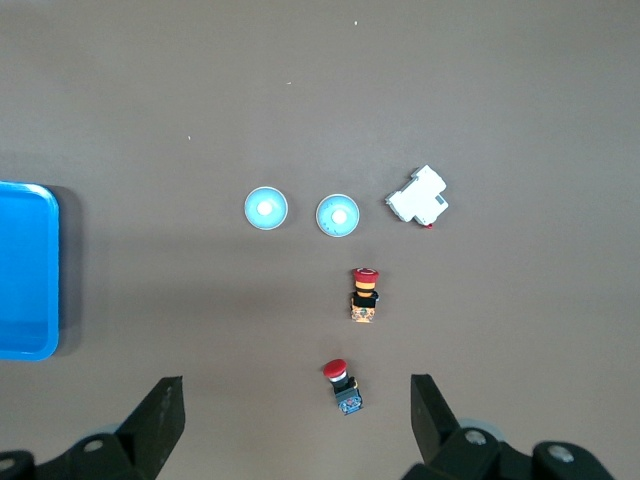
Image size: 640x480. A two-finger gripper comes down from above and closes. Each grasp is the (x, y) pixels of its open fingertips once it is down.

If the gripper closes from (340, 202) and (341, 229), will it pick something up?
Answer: No

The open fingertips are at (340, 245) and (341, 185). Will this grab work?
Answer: Yes

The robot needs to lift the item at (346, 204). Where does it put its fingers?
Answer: [[319, 234], [356, 195]]

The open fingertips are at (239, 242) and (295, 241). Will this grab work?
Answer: No

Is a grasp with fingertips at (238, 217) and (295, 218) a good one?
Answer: Yes

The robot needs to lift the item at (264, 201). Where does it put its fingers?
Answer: [[260, 181], [273, 234]]

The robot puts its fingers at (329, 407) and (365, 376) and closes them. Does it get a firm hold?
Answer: Yes

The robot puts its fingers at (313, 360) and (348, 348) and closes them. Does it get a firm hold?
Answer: No

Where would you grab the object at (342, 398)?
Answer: [[327, 391], [361, 377]]

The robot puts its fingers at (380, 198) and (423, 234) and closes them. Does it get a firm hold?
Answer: Yes

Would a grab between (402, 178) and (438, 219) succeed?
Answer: Yes

